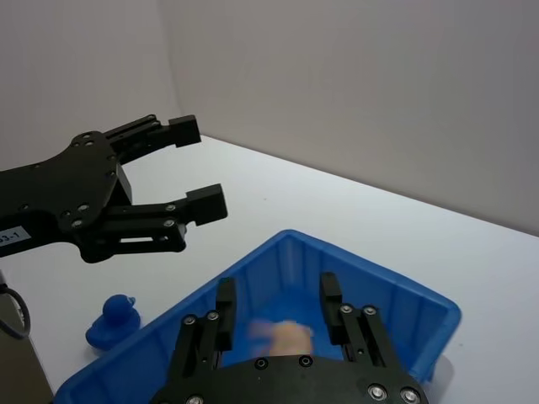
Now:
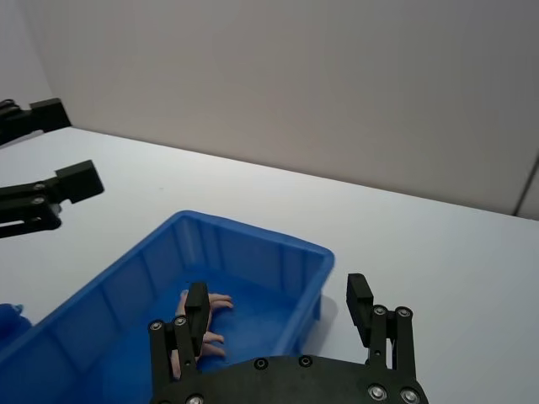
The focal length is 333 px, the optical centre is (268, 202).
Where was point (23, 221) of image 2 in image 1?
[151, 239]
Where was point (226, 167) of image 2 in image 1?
[330, 184]
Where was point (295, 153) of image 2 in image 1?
[409, 177]
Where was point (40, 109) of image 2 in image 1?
[176, 125]
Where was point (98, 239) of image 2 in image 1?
[202, 242]
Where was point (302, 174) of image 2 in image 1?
[415, 201]
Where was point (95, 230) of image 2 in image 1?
[200, 233]
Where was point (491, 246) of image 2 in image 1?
out of view
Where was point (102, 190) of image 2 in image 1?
[226, 215]
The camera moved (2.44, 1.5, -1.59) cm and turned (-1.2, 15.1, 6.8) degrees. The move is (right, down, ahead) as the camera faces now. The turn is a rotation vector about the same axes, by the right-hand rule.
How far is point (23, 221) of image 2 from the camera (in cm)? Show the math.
Same point in image 1: (151, 239)
Lens distortion: small
With the camera's turn undone = (151, 239) rotated by (1.2, -15.1, -6.8) degrees = (46, 258)
Parallax in y = 258 − 221 = 37 px
Pixels from centre = 258 − 202 = 56 px
Depth = (focal length × move down − pixels from centre × move ahead) ÷ parallax = (333 × 1.5 − 56 × (-1.59)) ÷ 37 = (499.5 − (-89.04)) ÷ 37 = 588.54 ÷ 37 = 15.9 cm
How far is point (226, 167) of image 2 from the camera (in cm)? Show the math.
Same point in image 1: (330, 184)
Lens distortion: small
With the camera's turn undone = (330, 184) rotated by (1.2, -15.1, -6.8) degrees = (239, 175)
Parallax in x = 239 − 226 = 13 px
Pixels from centre = 239 − 268 = -29 px
Depth = (focal length × move right − pixels from centre × move ahead) ÷ parallax = (333 × 2.44 − (-29) × (-1.59)) ÷ 13 = (812.52 − 46.11) ÷ 13 = 766.41 ÷ 13 = 59.0 cm
